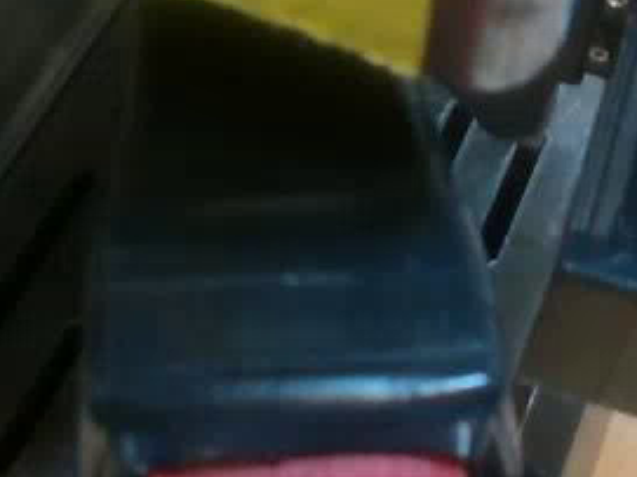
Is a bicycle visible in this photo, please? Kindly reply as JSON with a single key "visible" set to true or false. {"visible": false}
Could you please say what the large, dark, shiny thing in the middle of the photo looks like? A dark blue, glossy box-like object
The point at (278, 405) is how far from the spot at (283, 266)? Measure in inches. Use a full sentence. As the crow flies, the spot at (283, 266) to the point at (278, 405) is 0.4 inches.
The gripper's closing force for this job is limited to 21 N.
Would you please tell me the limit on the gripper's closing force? The gripper's closing force is limited to 21 N.
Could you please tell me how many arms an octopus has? An octopus has eight arms.
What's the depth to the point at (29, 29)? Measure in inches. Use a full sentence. The point at (29, 29) is at a depth of 11.3 inches.
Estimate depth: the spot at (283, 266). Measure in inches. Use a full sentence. The scene depth at the spot at (283, 266) is 3.5 inches.
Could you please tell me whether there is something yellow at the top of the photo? Yes, there is.
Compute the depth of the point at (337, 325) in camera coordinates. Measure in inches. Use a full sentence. The range from the camera to the point at (337, 325) is 3.4 inches.
